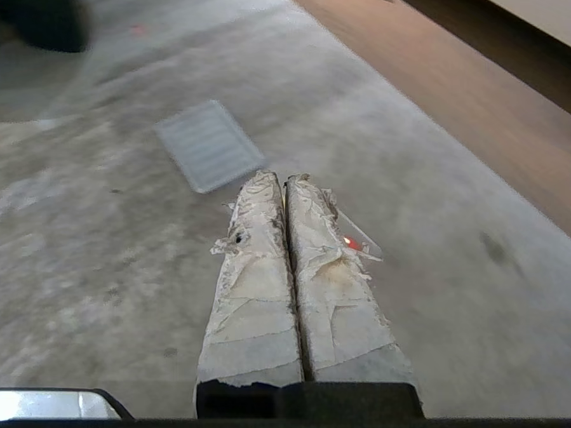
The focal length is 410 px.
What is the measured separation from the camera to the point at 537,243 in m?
0.890

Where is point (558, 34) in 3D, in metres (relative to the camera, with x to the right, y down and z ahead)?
(0.693, -0.459, 1.102)

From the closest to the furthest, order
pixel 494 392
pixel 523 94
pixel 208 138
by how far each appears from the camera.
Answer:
1. pixel 494 392
2. pixel 208 138
3. pixel 523 94

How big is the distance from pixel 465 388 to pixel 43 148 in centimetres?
108.7

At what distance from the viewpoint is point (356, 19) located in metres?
1.334

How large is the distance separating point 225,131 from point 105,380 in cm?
63.3

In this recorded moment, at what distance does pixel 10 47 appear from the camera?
123.9 centimetres

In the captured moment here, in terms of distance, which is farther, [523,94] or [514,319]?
[523,94]

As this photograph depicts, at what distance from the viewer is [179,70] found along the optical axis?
1.178 m

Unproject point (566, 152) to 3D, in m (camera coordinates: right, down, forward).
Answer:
(0.667, -0.148, 1.035)

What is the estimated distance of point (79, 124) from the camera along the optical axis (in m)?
1.053

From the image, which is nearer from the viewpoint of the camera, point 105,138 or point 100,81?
point 105,138

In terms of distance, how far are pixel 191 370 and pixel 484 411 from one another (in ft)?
1.621

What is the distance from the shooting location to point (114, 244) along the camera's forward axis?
0.860m

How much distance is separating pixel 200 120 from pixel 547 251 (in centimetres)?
84.5

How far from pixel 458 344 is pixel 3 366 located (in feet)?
2.771

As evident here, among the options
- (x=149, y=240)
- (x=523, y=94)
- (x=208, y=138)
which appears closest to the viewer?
(x=149, y=240)

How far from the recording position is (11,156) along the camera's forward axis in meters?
0.991

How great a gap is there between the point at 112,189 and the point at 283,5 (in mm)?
877

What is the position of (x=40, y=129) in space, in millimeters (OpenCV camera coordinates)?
(-664, -228, 1042)

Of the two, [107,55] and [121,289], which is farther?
[107,55]

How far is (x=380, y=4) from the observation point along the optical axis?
4.529ft

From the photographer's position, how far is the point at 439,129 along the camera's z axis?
106.2 centimetres
